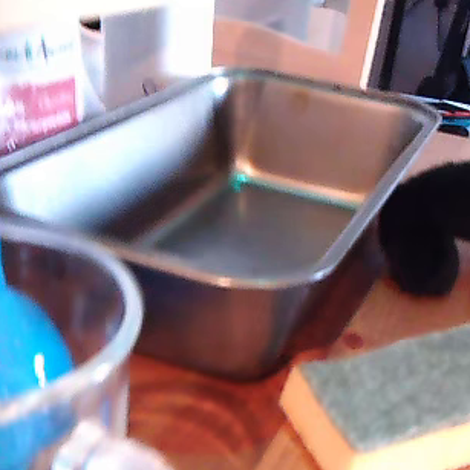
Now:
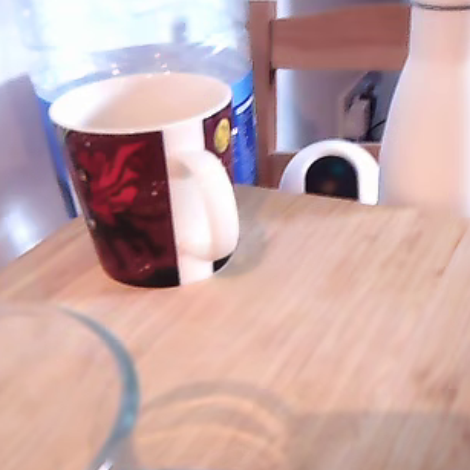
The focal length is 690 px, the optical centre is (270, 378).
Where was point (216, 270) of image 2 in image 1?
out of view
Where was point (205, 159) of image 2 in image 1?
out of view
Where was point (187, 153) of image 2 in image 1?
out of view
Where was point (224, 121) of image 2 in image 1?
out of view
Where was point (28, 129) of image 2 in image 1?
out of view
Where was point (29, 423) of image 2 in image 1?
out of view
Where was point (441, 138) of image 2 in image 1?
out of view
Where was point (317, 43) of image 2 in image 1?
out of view
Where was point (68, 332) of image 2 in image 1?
out of view
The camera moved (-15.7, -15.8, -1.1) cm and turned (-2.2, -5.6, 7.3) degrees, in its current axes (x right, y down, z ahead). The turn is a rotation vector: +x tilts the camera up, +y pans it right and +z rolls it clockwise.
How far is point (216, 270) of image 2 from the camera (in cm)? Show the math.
Same point in image 1: out of view, so can't triangulate
Depth by eye ≈ 34.4 cm
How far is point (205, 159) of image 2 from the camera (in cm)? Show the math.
Same point in image 1: out of view, so can't triangulate
Depth by eye ≈ 29.2 cm
